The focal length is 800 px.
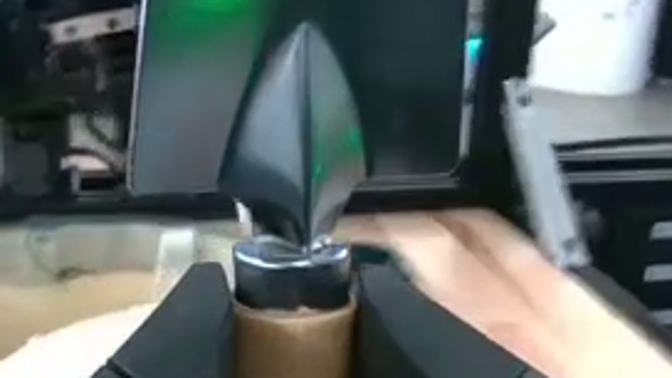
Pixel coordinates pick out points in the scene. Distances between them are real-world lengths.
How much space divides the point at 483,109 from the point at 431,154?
0.572 metres

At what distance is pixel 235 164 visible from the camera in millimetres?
95

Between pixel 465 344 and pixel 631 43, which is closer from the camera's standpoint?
pixel 465 344

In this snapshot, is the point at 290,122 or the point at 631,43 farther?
the point at 631,43

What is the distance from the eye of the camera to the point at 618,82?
3795 millimetres

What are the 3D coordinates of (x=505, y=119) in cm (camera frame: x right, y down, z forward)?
(13.1, -5.5, 65.8)

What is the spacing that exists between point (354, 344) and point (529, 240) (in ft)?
1.796

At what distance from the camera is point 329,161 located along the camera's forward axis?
0.311 ft

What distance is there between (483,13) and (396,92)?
0.559 m

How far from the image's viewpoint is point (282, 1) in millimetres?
95

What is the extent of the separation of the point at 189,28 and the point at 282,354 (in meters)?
0.040

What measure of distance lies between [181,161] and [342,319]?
0.087 ft

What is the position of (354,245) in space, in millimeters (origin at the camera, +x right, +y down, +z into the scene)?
(11, 40, 574)

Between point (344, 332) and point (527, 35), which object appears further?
point (527, 35)

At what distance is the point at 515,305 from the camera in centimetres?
52.7

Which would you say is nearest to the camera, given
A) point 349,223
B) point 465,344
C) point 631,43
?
point 465,344

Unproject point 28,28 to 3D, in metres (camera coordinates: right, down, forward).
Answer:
(-0.144, -0.075, 0.356)

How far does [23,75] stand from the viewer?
361 mm

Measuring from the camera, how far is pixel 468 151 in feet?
2.197

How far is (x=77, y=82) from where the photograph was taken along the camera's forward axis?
385mm

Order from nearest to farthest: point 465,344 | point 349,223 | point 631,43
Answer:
point 465,344 < point 349,223 < point 631,43

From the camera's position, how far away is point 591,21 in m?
3.665

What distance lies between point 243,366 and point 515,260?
0.518m
